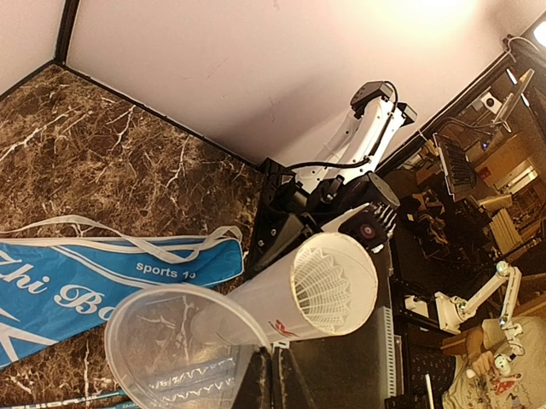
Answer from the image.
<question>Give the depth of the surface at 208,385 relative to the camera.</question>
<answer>about 9.9 cm</answer>
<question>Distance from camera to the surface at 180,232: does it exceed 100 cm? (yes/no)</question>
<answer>no</answer>
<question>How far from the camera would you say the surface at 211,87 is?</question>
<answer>about 72.7 cm</answer>
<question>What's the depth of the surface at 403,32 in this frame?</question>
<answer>about 54.9 cm</answer>
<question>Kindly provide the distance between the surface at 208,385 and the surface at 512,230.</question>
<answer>about 455.1 cm</answer>
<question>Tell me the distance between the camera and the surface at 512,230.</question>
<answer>about 306.0 cm</answer>
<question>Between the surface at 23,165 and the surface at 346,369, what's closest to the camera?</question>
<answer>the surface at 23,165</answer>
